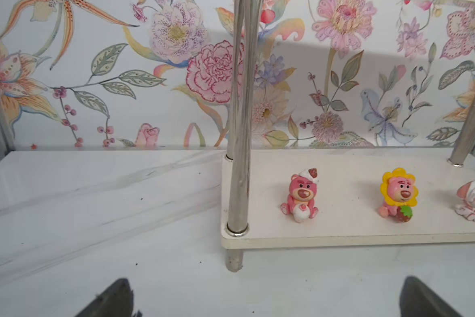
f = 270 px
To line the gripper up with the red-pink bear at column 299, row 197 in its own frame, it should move 4.5 centimetres to the right and 13.8 centimetres down.
